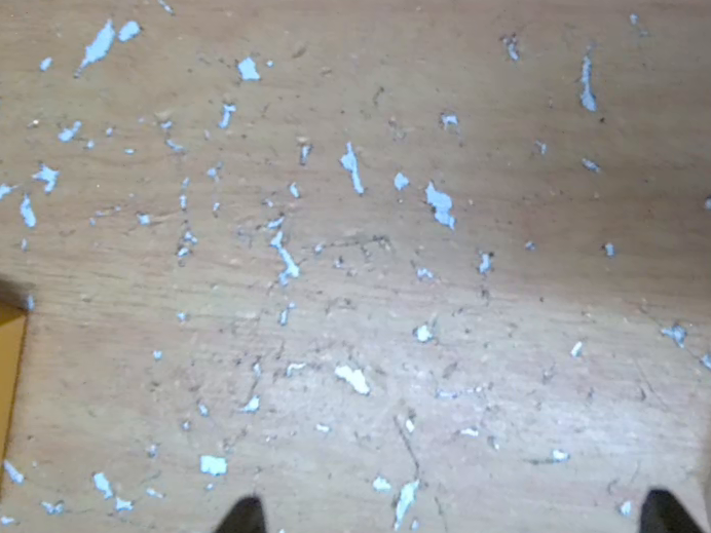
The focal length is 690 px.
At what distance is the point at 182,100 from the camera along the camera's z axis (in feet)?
0.619

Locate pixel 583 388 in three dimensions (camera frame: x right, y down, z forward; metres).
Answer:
(0.056, 0.027, 0.170)

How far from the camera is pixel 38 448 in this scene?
0.228 metres

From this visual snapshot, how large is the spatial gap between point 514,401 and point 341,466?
50 mm

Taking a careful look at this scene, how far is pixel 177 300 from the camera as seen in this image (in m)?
0.202

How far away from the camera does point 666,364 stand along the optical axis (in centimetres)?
16.2

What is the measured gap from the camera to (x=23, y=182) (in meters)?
0.211

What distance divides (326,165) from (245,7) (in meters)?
0.044

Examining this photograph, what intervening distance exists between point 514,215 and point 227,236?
0.078m

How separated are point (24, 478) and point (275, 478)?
0.271 ft

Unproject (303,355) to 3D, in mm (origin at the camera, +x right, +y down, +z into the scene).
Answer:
(-13, 21, 193)

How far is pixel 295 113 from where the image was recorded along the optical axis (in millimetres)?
179

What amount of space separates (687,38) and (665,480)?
0.320 feet

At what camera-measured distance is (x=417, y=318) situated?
18.0 centimetres

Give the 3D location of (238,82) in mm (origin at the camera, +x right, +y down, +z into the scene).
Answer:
(-30, -46, 182)

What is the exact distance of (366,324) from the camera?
18.5 centimetres

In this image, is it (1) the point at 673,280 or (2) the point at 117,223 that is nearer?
(1) the point at 673,280

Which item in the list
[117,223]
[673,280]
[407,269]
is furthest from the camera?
[117,223]

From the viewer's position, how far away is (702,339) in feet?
0.518

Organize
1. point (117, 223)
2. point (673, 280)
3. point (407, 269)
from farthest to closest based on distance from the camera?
point (117, 223) → point (407, 269) → point (673, 280)

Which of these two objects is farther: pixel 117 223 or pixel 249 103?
pixel 117 223

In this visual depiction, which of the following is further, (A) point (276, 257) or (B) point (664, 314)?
(A) point (276, 257)

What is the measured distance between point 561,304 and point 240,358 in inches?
3.46
